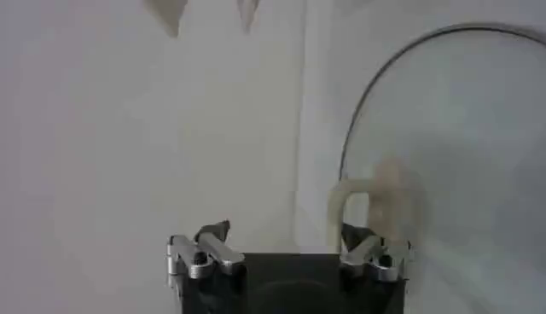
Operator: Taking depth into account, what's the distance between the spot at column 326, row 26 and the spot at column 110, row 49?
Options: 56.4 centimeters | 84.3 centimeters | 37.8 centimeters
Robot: 37.8 centimeters
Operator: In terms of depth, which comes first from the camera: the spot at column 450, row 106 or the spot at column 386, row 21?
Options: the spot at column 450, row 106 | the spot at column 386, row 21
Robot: the spot at column 450, row 106
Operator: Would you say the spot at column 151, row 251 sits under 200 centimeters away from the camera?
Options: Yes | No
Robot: Yes
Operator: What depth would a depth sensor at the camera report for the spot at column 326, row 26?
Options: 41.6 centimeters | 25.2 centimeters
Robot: 41.6 centimeters
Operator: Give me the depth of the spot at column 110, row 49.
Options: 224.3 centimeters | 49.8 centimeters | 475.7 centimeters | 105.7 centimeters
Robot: 49.8 centimeters
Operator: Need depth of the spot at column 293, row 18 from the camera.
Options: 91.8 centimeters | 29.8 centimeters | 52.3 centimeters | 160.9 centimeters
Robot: 52.3 centimeters
